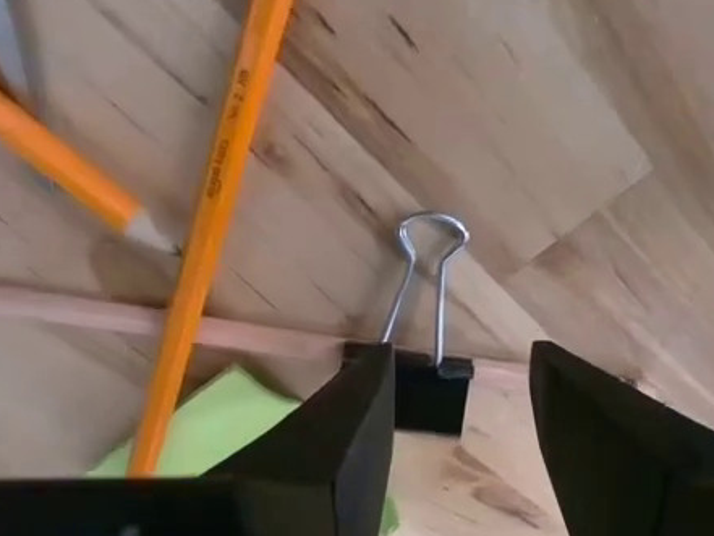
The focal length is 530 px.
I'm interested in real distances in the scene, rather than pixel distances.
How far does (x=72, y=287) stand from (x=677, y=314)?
0.15m

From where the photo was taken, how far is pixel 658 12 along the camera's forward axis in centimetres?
9.6

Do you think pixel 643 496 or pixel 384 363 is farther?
pixel 384 363

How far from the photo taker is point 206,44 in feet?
0.34

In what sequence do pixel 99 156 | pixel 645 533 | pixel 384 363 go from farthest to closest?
1. pixel 99 156
2. pixel 384 363
3. pixel 645 533

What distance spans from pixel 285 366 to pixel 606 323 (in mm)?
86

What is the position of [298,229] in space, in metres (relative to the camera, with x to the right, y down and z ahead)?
(-0.013, -0.009, 0.124)

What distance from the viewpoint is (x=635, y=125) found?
107mm

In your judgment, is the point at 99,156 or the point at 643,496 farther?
the point at 99,156

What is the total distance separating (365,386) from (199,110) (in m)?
0.07

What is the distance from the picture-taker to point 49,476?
17.8 cm

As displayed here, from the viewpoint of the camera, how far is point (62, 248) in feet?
0.42

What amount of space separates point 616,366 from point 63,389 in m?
0.15

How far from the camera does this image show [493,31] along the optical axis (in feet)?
0.33

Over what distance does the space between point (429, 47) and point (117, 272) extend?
3.45 inches

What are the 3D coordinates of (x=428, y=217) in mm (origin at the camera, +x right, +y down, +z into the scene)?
(16, -11, 119)

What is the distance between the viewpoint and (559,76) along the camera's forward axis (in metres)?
0.10

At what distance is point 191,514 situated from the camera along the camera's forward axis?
3.7cm

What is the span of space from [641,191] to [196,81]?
0.324 ft

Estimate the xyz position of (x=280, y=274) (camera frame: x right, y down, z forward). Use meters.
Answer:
(-0.018, 0.002, 0.131)

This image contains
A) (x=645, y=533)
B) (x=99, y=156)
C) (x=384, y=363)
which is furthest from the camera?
(x=99, y=156)

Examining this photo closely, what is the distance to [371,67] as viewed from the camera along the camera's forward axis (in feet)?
0.34

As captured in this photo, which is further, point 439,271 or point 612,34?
point 439,271
